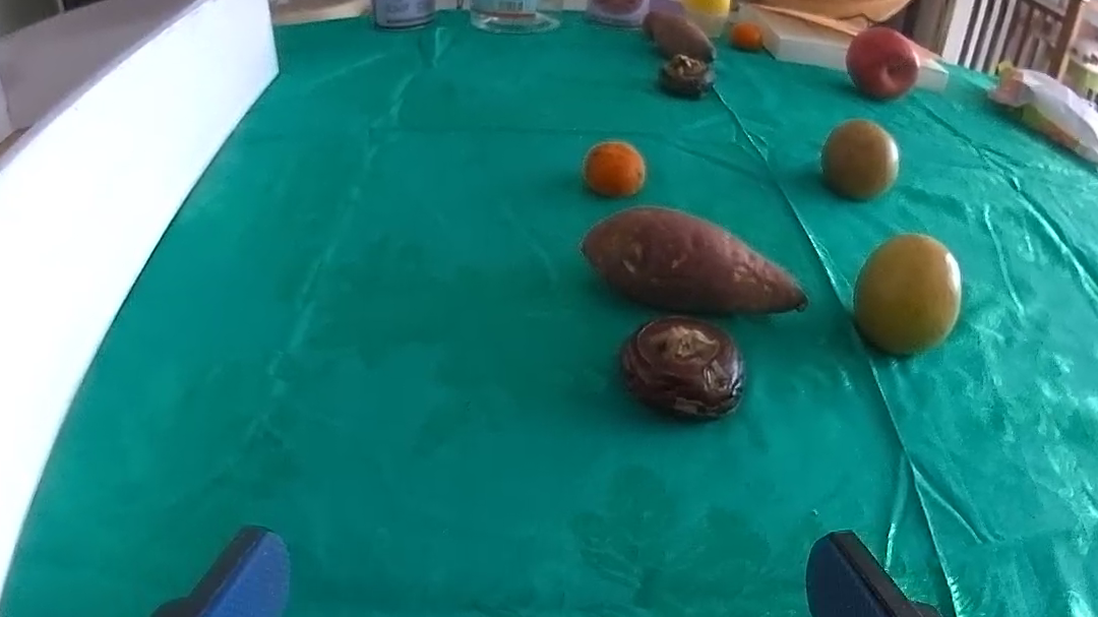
[request] How wide does the hand have to open to take the dark wrinkled fruit (centimeters)? Reply in plain English.
[reply] About 4.3 centimeters.
[request] How far is the dark wrinkled fruit from me, looking through this camera (centimeters)? Reply in plain English.
[reply] About 20.8 centimeters from the camera.
[request] please estimate depth for the sweet potato
(Unit: centimeters) Reply in plain English.
[reply] Somewhere near 23.6 centimeters.
[request] Find the distance between the red apple at column 883, row 62 and the white tray at column 45, row 252. (Unit: centimeters) Reply in plain English.
[reply] It comes to 59.1 centimeters.
[request] Which sits in front relative to the camera, the white tray or the small orange? Reply in plain English.
[reply] The white tray.
